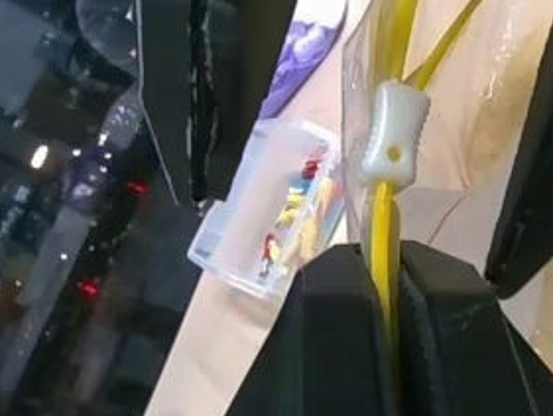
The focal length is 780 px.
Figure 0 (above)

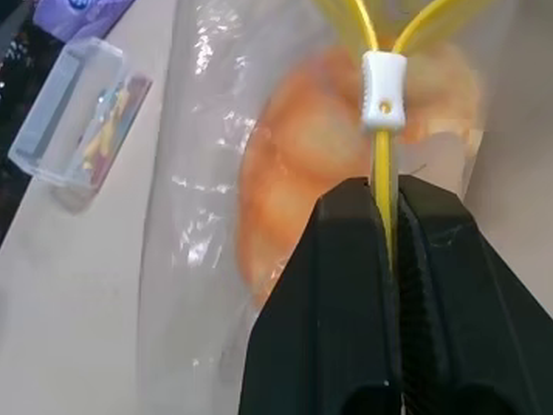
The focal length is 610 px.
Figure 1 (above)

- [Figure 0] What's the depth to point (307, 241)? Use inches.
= 17.4
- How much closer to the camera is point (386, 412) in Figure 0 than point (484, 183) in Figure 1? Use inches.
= 3.4
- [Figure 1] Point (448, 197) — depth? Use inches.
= 3.3
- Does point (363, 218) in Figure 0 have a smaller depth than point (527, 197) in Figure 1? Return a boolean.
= True
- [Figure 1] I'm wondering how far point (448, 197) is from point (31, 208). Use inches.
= 22.4
